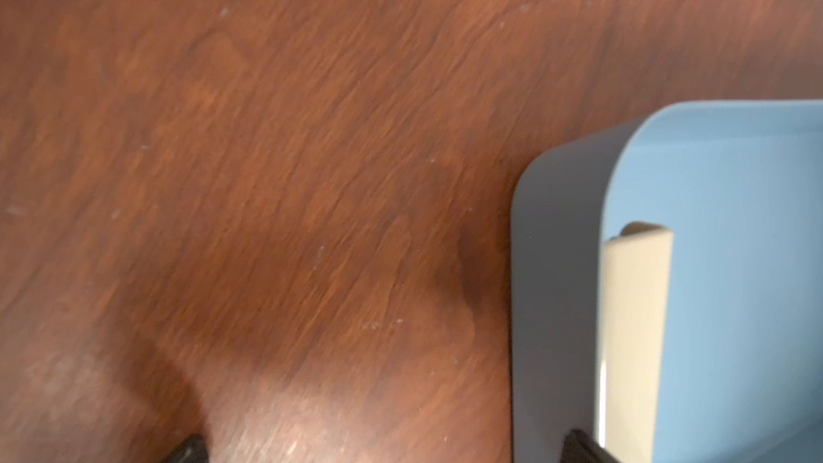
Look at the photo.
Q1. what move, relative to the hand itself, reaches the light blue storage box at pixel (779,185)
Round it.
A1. 0.19 m right, 0.03 m up and 0.11 m forward from the fingertips.

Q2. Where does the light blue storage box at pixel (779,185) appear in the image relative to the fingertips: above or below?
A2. The light blue storage box at pixel (779,185) appears above the fingertips in the image.

